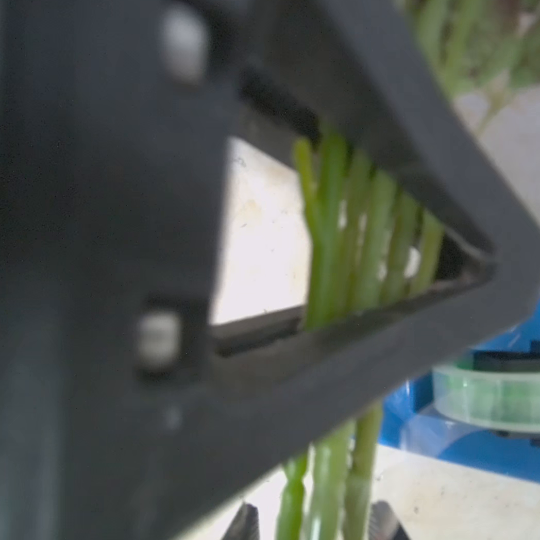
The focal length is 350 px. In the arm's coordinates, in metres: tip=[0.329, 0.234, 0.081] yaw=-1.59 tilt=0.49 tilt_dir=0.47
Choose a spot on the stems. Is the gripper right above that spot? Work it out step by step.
Stems: pixel (324, 498)
Where the gripper would land: (317, 503)
Offset right in the picture ≈ 0.009 m
Offset up in the picture ≈ 0.019 m
Picture right, in the arm's axes = (cos(yaw), sin(yaw)) = (cos(-1.59), sin(-1.59)) = (-0.019, -1.000)
Picture up, in the arm's axes = (-sin(yaw), cos(yaw)) = (1.000, -0.019)
Move = offset right × picture right + offset up × picture up = 0.009 × (-0.019, -1.000) + 0.019 × (1.000, -0.019) = (0.019, -0.009) m
New position = tip + move = (0.329, 0.234) + (0.019, -0.009) = (0.348, 0.225) m
Length of the move = √(0.019² + (-0.009)²) = 0.021 m
Lined up (within 0.02 m)? 0.021 ≥ 0.02, so no
